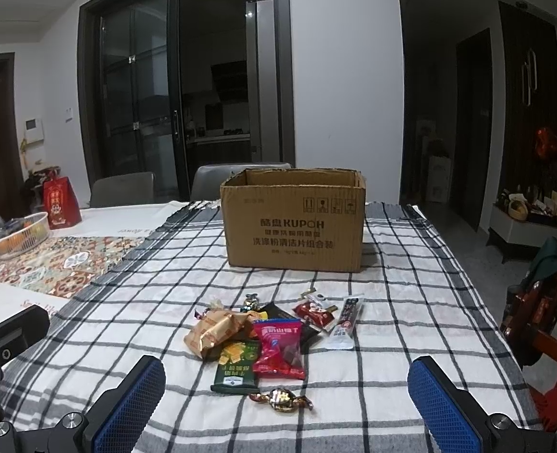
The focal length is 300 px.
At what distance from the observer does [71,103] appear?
173.1 cm

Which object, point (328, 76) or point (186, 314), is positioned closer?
point (186, 314)

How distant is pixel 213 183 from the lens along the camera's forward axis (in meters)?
1.023

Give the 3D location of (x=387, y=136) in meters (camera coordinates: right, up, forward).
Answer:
(0.585, 0.505, 1.496)

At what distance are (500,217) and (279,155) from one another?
1.869 meters

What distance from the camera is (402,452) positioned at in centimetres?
18.9

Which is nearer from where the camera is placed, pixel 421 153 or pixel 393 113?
pixel 393 113

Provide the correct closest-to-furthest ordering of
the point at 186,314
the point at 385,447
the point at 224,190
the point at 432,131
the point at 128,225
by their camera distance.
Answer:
1. the point at 385,447
2. the point at 186,314
3. the point at 224,190
4. the point at 128,225
5. the point at 432,131

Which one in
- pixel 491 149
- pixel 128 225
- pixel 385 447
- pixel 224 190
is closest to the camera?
pixel 385 447

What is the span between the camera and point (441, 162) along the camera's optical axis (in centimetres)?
319.8

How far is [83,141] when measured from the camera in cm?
183.8

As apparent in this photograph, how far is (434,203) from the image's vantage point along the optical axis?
337.7cm

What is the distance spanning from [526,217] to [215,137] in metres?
3.494

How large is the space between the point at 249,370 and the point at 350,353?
12.1cm

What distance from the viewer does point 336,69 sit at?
1415 mm

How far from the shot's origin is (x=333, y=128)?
154.2 centimetres

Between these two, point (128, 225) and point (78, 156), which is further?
point (78, 156)

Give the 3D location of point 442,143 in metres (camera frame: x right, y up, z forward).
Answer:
(2.027, 1.115, 3.215)

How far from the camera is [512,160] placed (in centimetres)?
193.8

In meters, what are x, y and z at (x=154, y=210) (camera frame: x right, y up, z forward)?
(-0.417, 0.064, 0.946)

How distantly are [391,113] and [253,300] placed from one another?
1.420 meters

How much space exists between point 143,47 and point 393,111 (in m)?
1.659

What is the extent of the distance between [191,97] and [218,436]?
4.331 meters
